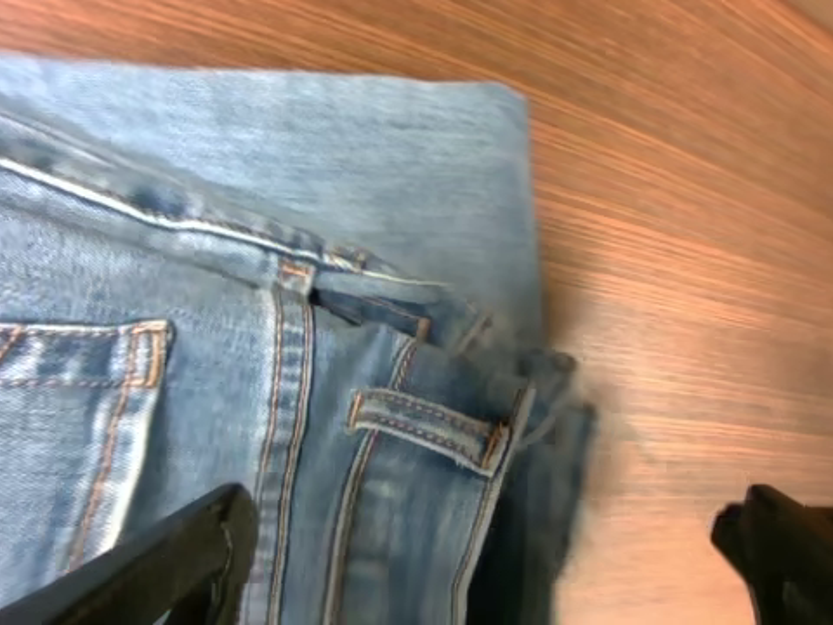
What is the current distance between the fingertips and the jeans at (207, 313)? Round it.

13 cm

